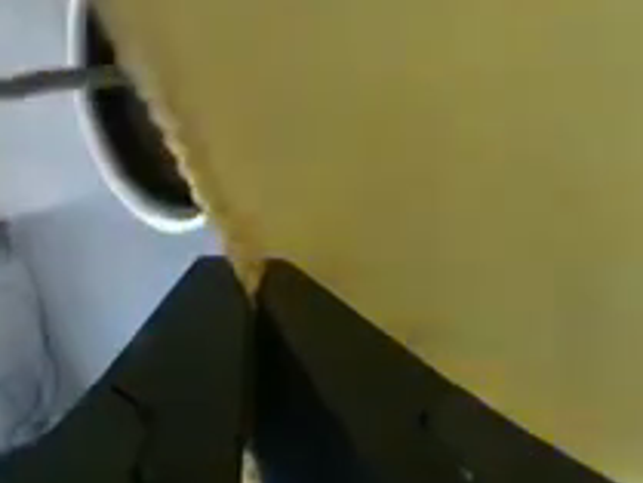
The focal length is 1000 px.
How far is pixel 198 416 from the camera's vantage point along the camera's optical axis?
0.229ft

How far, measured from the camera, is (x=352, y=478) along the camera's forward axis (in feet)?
0.232

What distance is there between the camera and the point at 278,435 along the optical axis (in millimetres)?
89

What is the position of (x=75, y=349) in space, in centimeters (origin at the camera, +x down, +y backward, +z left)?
(32.1, -294.6, 73.9)

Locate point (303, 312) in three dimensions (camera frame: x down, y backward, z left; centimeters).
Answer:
(0.6, -9.1, 0.2)

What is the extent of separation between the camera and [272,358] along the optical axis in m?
0.088

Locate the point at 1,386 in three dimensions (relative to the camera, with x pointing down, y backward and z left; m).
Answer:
(0.449, -3.029, 0.993)

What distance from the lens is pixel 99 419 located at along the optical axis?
0.224ft

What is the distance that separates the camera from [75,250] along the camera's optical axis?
2.822m

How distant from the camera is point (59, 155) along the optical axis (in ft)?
9.105

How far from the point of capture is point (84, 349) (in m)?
2.915

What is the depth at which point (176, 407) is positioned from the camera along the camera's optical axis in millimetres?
71
